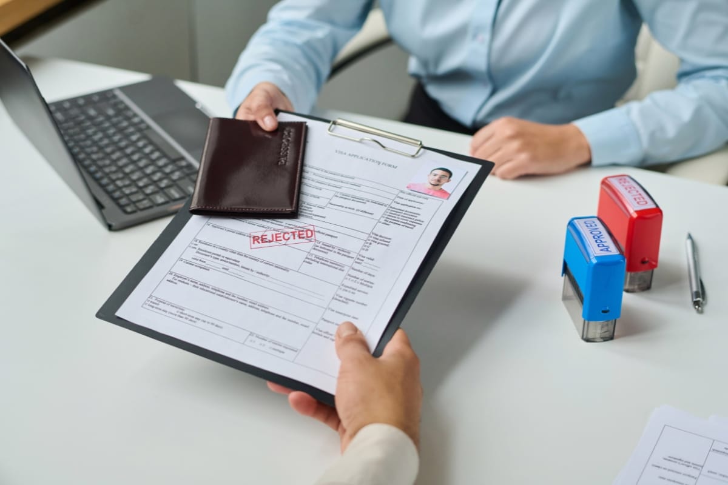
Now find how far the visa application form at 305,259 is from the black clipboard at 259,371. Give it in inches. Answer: approximately 5.0 inches
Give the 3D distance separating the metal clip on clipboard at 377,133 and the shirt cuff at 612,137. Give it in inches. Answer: approximately 12.5 inches
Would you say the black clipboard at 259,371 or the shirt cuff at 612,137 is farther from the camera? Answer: the shirt cuff
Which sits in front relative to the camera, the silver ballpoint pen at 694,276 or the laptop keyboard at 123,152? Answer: the silver ballpoint pen
